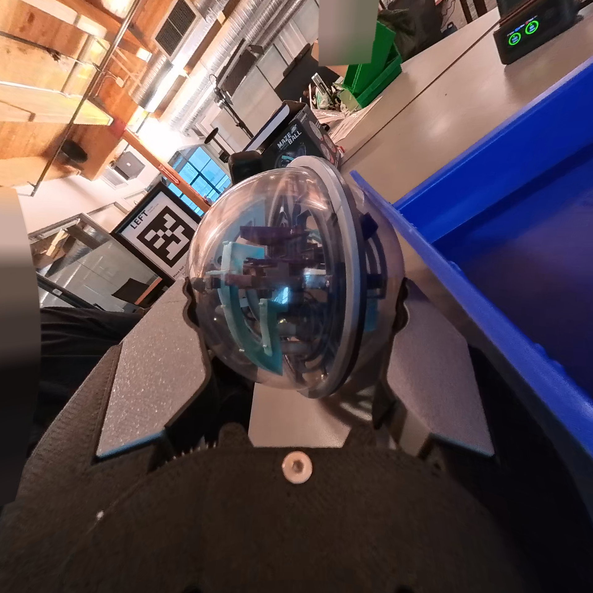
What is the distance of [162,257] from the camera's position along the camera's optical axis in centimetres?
86.0

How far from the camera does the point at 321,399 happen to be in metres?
0.21

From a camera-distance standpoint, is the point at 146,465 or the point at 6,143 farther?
the point at 6,143

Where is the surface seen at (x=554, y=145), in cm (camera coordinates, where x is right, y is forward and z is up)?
(19.4, 18.8, 11.4)

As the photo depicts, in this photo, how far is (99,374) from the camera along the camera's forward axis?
0.07 metres

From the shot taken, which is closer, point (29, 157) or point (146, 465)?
point (146, 465)

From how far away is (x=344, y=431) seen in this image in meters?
0.17

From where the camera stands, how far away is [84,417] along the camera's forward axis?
0.06 meters

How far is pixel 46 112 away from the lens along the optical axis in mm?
3196

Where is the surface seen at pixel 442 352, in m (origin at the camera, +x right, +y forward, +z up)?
(0.048, 0.083, -0.019)

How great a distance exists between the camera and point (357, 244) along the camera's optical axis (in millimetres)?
103

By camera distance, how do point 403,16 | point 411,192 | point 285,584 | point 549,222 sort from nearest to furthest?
point 285,584, point 549,222, point 411,192, point 403,16

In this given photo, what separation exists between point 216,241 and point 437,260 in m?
0.10

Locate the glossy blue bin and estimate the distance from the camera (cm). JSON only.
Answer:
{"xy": [513, 244], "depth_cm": 17.6}

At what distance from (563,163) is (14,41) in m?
4.87

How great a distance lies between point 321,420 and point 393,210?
15.8cm

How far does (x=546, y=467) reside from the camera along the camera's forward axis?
0.05 m

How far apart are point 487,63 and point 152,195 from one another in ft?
3.02
